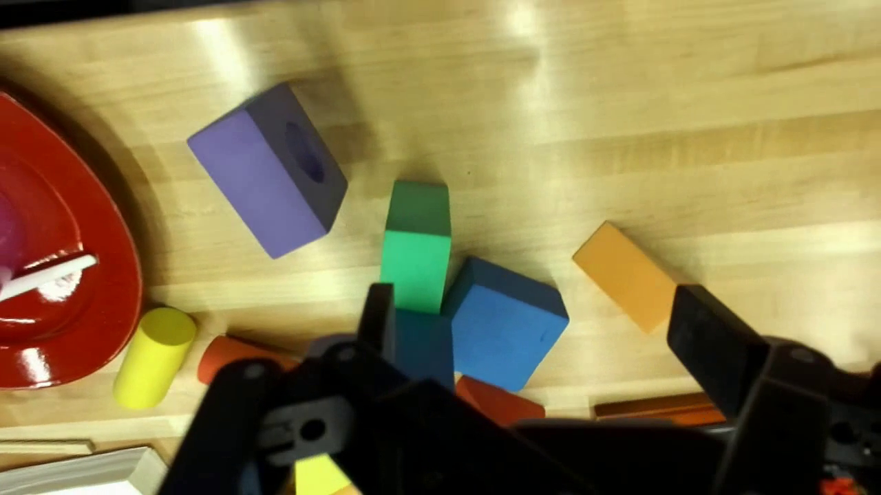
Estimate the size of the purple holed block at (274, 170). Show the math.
Real size ≈ 7.5 cm
Endpoints: (234, 109), (318, 238)
Size in the image = √((318 - 234)² + (238 - 109)²) = 154 px
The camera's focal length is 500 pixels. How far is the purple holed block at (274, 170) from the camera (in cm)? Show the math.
Depth = focal length × real size / size in the image = 500 × 7.5 / 154 = 24.4 cm
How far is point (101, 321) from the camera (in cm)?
36.6
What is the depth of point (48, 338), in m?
0.381
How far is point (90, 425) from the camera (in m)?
0.445
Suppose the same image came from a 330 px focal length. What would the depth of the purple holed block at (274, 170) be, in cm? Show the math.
Depth = focal length × real size / size in the image = 330 × 7.5 / 154 = 16.1 cm
